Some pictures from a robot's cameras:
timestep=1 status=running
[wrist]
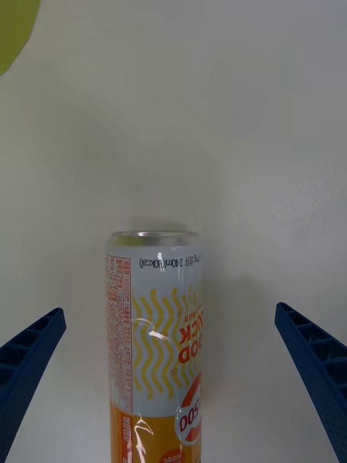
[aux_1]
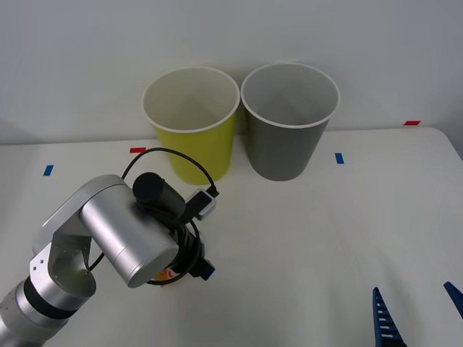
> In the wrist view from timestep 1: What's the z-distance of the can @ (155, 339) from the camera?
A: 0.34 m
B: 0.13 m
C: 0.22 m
B
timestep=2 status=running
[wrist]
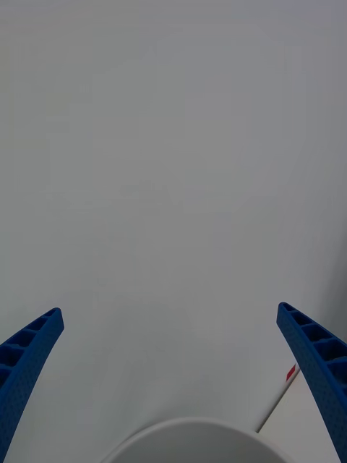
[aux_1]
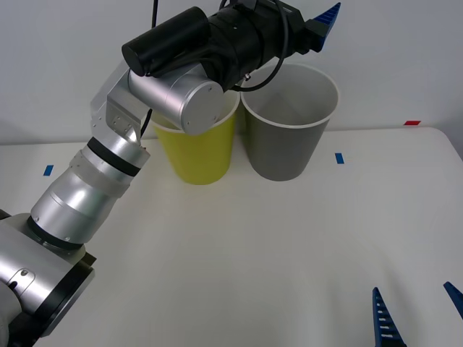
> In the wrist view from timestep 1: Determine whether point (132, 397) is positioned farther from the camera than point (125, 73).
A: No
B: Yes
A
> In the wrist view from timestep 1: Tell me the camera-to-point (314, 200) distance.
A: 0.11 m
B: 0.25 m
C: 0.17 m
C
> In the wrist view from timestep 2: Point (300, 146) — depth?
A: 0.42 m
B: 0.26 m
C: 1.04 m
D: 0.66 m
A
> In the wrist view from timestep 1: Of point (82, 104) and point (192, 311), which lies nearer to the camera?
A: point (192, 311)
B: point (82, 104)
A
